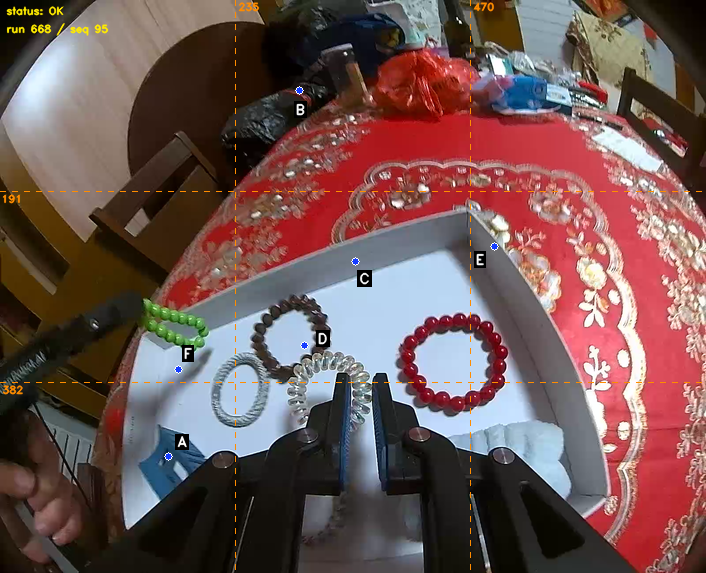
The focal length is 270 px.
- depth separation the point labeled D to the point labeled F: 1.2 inches
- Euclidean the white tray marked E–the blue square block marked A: 11.0 inches
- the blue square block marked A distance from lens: 5.9 inches
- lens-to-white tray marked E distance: 6.3 inches
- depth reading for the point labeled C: 8.2 inches
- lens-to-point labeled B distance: 27.6 inches
